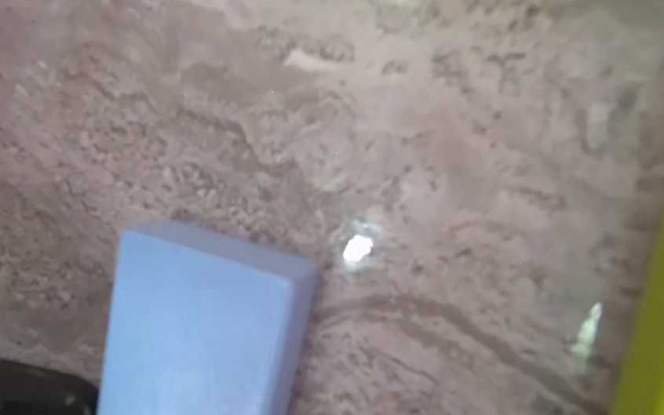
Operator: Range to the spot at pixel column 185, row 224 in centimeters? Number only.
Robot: 8.8
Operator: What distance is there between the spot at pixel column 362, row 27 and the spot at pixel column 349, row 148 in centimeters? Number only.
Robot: 1.7
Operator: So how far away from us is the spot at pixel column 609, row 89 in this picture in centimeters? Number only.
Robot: 7.8
